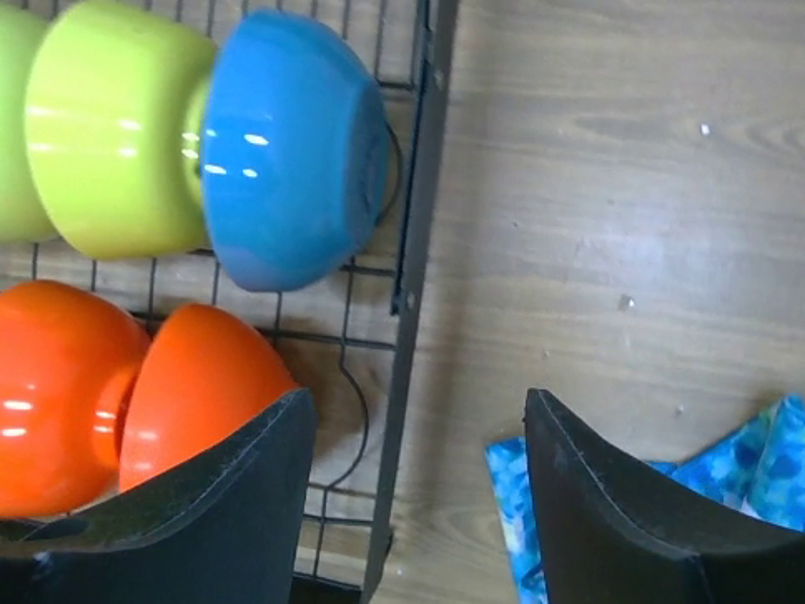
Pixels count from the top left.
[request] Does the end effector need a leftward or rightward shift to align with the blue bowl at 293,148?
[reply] Left.
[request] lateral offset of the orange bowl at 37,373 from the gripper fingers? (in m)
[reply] Left by 0.157 m.
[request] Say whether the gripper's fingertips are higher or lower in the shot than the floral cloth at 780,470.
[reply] Higher.
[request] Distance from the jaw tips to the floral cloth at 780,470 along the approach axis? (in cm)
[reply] 4.8 cm.
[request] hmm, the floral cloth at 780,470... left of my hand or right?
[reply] Right.
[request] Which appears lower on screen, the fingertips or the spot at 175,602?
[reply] The spot at 175,602.
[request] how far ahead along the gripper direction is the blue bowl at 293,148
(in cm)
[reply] 11.3 cm.
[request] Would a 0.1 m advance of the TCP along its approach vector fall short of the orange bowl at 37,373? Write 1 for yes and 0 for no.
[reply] 0
